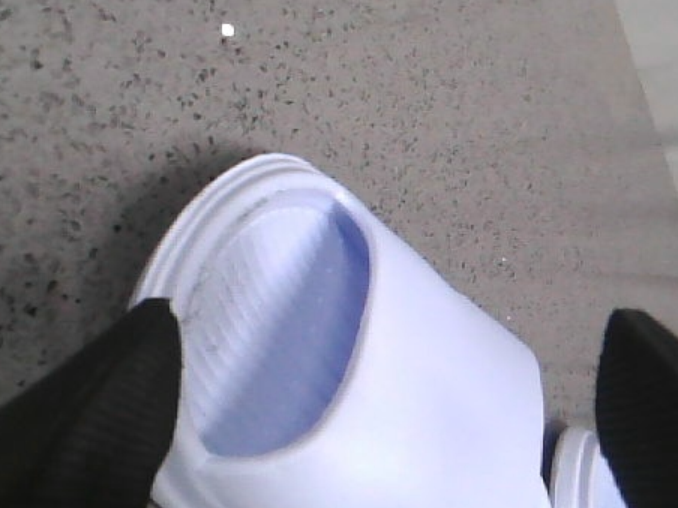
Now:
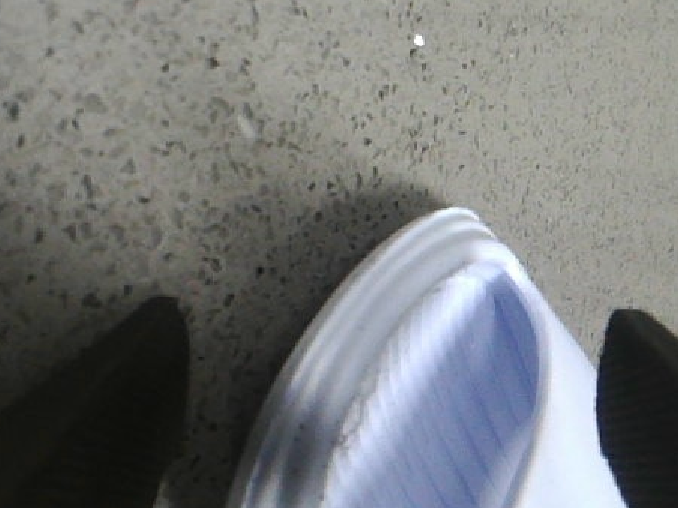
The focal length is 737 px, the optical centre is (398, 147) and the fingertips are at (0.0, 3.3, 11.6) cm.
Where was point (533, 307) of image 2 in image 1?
[363, 222]
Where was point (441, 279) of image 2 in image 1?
[263, 201]
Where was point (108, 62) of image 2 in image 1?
out of view
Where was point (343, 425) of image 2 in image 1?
[189, 308]
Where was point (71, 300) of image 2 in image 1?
out of view
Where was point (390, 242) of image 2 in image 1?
[215, 177]
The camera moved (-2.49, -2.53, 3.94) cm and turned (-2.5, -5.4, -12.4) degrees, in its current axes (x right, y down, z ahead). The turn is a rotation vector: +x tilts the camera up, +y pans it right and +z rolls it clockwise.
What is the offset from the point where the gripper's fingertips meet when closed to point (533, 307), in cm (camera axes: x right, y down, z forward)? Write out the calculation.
Match in image 1: (363, 222)
Lens distortion: small
With the camera's turn undone = (363, 222) rotated by (2.5, 5.4, 12.4) degrees = (420, 188)
Parallax in y = 188 - 307 = -119 px
Pixels from centre = 188 - 147 = 41 px
Depth = (focal length · move down - pixels from centre · move ahead) / parallax = (737 · (-2.53) - 41 · 3.94) / (-119) = (-1864.61 - 161.54) / (-119) = -2026.15 / (-119) = 17.0 cm
Right of the camera = (x - centre x) · depth / focal length = (533 - 398) · 17.0 / 737 = 3.1 cm
Down from the camera = (y - centre y) · depth / focal length = (307 - 147) · 17.0 / 737 = 3.7 cm
From the fingertips = (right, down, depth) - fingertips = (3.1, 3.7, 17.0) - (0.0, 3.3, 11.6) = (3.1, 0.4, 5.4) cm
Between the fingers? no
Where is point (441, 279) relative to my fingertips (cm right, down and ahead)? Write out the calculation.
Match in image 1: (263, 201)
Lens distortion: small
With the camera's turn undone = (263, 201) rotated by (2.5, 5.4, 12.4) degrees = (329, 146)
Parallax in y = 146 - 279 = -133 px
Pixels from centre = 146 - 147 = -1 px
Depth = (focal length · move down - pixels from centre · move ahead) / parallax = (737 · (-2.53) - (-1) · 3.94) / (-133) = (-1864.61 - (-3.94)) / (-133) = -1860.67 / (-133) = 14.0 cm
Right of the camera = (x - centre x) · depth / focal length = (441 - 398) · 14.0 / 737 = 0.8 cm
Down from the camera = (y - centre y) · depth / focal length = (279 - 147) · 14.0 / 737 = 2.5 cm
From the fingertips = (right, down, depth) - fingertips = (0.8, 2.5, 14.0) - (0.0, 3.3, 11.6) = (0.8, -0.8, 2.4) cm
Between the fingers? no
